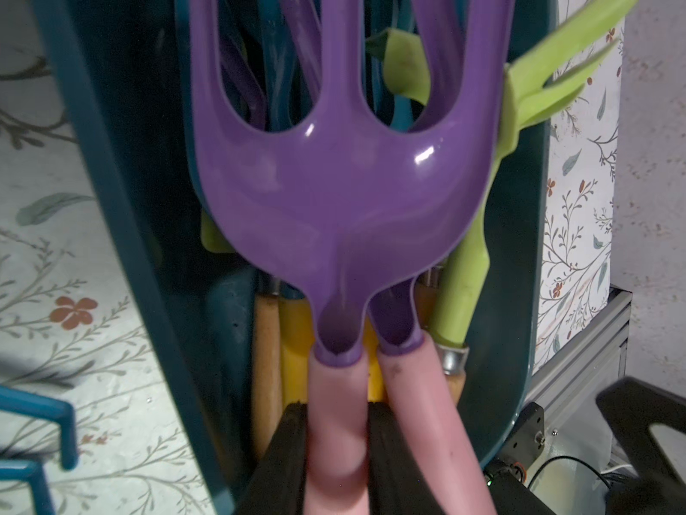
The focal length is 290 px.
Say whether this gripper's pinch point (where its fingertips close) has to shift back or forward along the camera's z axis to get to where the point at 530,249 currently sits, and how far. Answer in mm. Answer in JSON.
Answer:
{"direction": "forward", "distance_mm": 48}

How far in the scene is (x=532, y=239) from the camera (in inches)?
5.56

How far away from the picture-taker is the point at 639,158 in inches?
12.95

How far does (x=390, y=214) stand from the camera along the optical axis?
7.3 centimetres

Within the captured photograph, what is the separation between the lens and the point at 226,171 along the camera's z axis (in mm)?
74

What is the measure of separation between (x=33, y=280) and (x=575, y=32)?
0.621 feet

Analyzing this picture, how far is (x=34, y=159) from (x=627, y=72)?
19.51 inches

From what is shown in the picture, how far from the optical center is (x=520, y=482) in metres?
0.297

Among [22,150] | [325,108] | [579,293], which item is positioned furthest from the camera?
[579,293]

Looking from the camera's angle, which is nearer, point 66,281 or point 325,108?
point 325,108

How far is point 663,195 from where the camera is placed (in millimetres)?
325

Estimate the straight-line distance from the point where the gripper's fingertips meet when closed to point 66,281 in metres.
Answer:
0.114

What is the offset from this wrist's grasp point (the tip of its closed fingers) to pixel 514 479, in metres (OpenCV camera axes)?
(0.175, 0.162, 0.198)

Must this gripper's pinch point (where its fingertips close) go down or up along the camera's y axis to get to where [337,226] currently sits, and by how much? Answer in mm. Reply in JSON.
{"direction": "up", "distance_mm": 57}

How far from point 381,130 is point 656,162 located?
428 mm

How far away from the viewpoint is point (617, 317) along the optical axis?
36.9cm

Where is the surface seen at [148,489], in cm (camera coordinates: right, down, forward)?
(-9.4, 10.5, 13.9)

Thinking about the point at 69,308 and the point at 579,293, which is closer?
the point at 69,308

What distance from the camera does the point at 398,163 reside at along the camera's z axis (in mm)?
71

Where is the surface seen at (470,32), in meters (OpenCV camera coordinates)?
(0.030, -0.049, 0.066)

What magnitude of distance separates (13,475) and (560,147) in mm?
368

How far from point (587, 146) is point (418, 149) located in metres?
0.274

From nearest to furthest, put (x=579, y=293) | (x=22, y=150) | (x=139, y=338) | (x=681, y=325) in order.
(x=22, y=150)
(x=139, y=338)
(x=579, y=293)
(x=681, y=325)

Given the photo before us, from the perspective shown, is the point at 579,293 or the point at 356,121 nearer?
the point at 356,121

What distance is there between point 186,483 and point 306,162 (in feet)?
0.546

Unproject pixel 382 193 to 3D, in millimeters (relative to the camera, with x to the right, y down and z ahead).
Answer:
(10, -15, 72)

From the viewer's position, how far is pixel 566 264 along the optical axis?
276 mm
